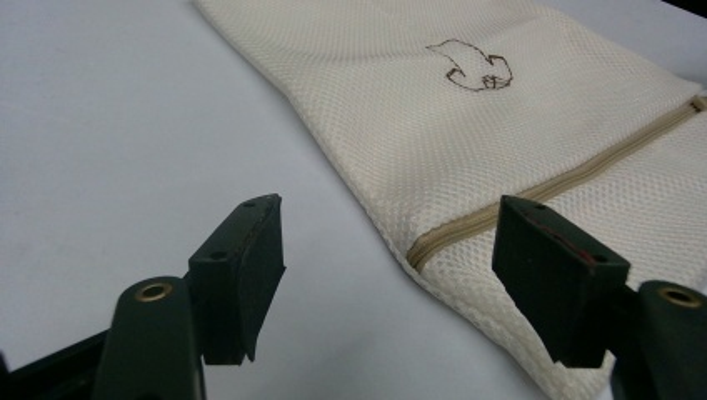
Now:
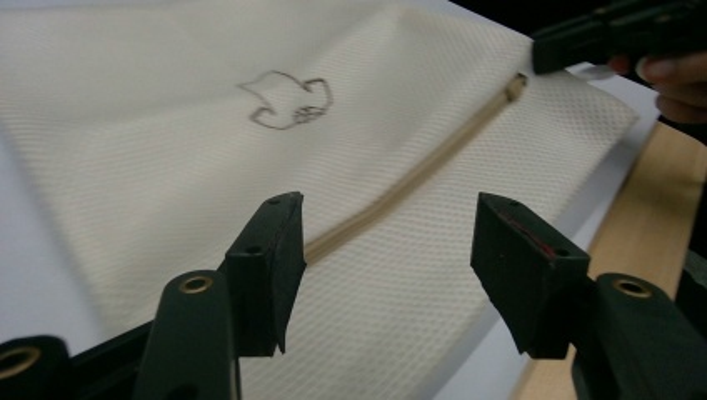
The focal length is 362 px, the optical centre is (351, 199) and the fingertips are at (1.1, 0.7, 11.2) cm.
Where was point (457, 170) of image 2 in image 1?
[650, 157]
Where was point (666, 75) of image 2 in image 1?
out of view
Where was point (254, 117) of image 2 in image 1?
[448, 75]
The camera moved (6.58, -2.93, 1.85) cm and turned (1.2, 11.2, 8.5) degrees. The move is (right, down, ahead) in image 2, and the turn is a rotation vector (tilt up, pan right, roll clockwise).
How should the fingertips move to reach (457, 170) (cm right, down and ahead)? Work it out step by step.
Same point in image 1: (650, 157)
Lens distortion: small
Without the rotation = (650, 157) rotated by (-1.2, -11.2, -8.5) degrees = (539, 136)
Parallax in x = 539 - 457 = 82 px
Pixels from centre = 539 - 351 = 188 px
Depth = (focal length * move right - pixels from centre * move ahead) / parallax = (362 * 6.58 - 188 * 1.85) / 82 = (2381.96 - 347.8) / 82 = 2034.16 / 82 = 24.8 cm
Right of the camera = (x - centre x) * depth / focal length = (457 - 351) * 24.8 / 362 = 7.3 cm
Down from the camera = (y - centre y) * depth / focal length = (170 - 199) * 24.8 / 362 = -2.0 cm
From the fingertips = (right, down, depth) - fingertips = (7.3, -2.0, 24.8) - (1.1, 0.7, 11.2) = (6.2, -2.7, 13.6) cm
If I closed now, would that point be between the fingertips? no
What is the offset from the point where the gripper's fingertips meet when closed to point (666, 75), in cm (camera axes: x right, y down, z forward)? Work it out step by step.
Same point in image 1: out of view, so can't triangulate
Depth by eye ~ 23.3 cm
Right of the camera = (x - centre x) * depth / focal length = (666 - 351) * 23.3 / 362 = 20.3 cm
Down from the camera = (y - centre y) * depth / focal length = (75 - 199) * 23.3 / 362 = -8.0 cm
From the fingertips = (right, down, depth) - fingertips = (20.3, -8.0, 23.3) - (1.1, 0.7, 11.2) = (19.2, -8.7, 12.1) cm
If I closed now, would that point be between the fingertips? no
